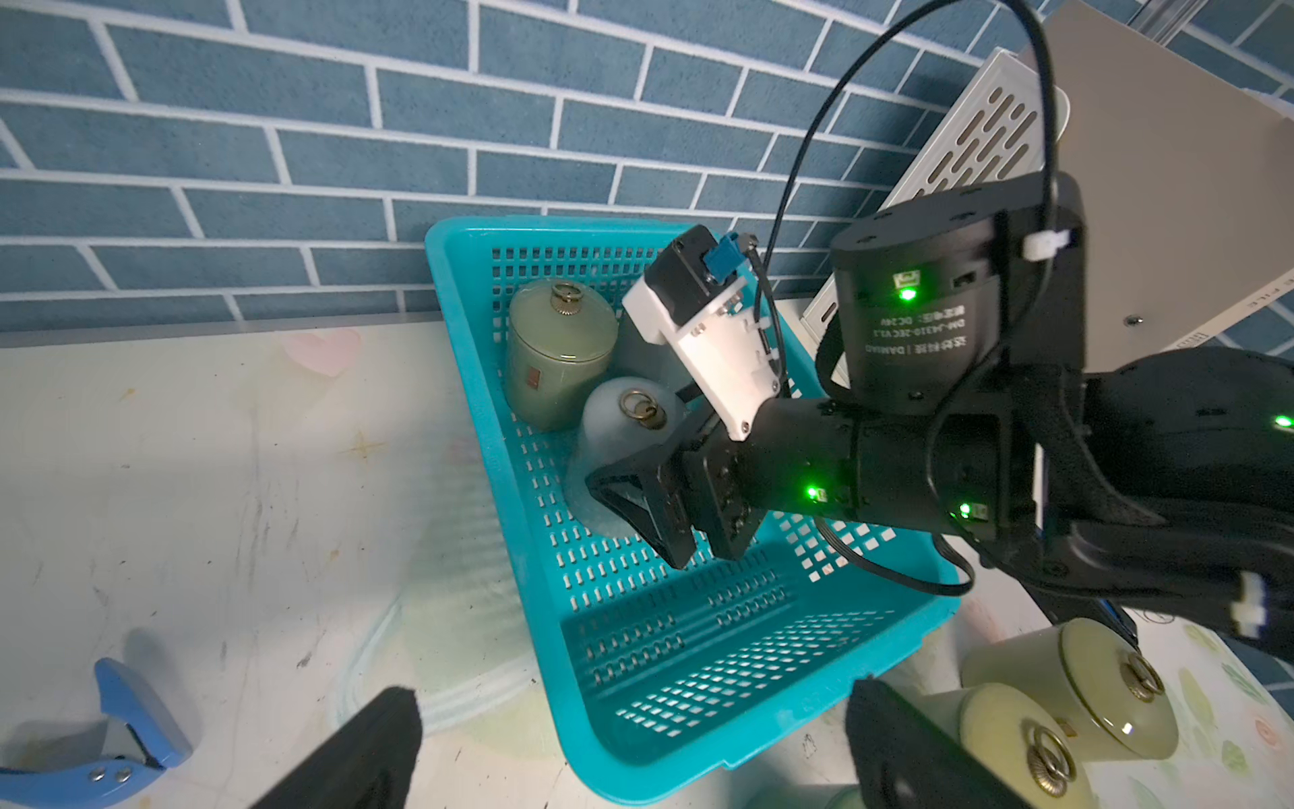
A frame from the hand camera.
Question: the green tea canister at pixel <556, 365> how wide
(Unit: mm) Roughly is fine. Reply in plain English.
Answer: Edge to edge, the green tea canister at pixel <556, 365> spans 78 mm.

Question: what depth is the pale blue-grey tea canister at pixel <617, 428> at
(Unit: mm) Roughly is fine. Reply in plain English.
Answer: The pale blue-grey tea canister at pixel <617, 428> is at a depth of 285 mm.

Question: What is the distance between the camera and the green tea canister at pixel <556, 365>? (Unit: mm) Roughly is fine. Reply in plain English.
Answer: Looking through the camera, the green tea canister at pixel <556, 365> is about 320 mm away.

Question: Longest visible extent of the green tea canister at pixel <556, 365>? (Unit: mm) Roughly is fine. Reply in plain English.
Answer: The object referred to as the green tea canister at pixel <556, 365> is roughly 111 mm long.

